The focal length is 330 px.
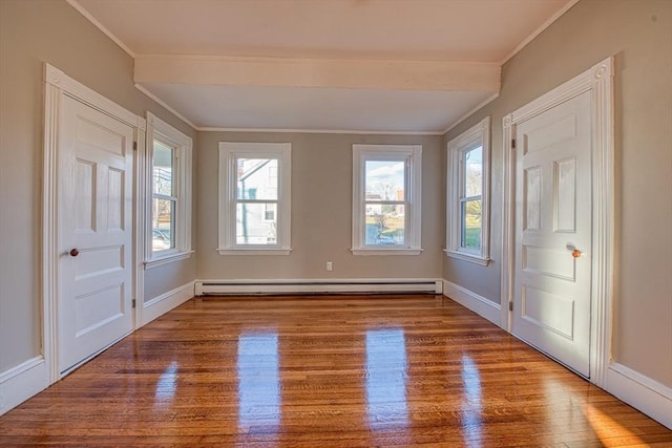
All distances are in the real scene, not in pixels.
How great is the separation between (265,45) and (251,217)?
2332 mm

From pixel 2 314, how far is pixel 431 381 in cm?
250

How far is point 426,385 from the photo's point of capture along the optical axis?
6.77 feet

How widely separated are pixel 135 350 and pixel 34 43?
218cm

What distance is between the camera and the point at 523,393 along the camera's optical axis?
6.48 ft

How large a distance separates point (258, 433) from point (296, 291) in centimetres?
292

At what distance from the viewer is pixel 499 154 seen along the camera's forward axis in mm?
3176

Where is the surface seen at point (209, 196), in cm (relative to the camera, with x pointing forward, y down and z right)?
(445, -37, -172)

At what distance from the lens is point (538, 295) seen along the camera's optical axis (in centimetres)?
262

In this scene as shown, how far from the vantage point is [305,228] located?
4.54m

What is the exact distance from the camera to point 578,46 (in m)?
2.22

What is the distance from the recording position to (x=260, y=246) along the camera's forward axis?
14.8 feet

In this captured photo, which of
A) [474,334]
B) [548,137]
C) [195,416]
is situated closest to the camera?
[195,416]

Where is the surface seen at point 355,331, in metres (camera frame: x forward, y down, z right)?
(3.07, 1.01, 0.18)

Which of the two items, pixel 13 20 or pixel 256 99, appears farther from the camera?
pixel 256 99

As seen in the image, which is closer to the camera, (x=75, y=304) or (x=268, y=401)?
(x=268, y=401)

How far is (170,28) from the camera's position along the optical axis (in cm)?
259

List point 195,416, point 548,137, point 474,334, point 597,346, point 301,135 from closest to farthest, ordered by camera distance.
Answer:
point 195,416
point 597,346
point 548,137
point 474,334
point 301,135

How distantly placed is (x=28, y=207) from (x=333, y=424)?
214 centimetres

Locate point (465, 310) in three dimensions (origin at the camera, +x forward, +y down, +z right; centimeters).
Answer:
(378, 100, 150)

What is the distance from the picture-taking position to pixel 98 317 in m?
2.54

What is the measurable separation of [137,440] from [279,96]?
114 inches

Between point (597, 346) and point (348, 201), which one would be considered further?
point (348, 201)
